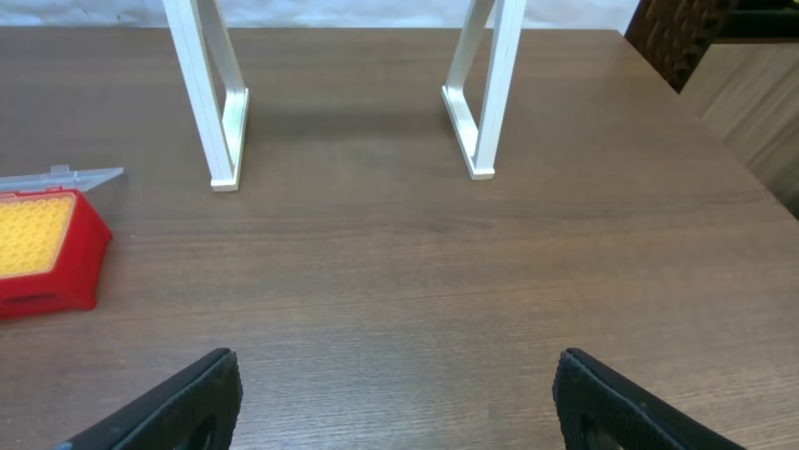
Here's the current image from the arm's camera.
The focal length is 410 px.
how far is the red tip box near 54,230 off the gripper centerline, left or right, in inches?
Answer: Left: 10.8 inches.
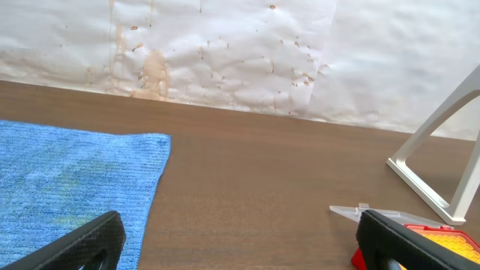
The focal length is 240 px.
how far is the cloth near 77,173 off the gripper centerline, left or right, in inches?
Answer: Left: 9.1 inches.
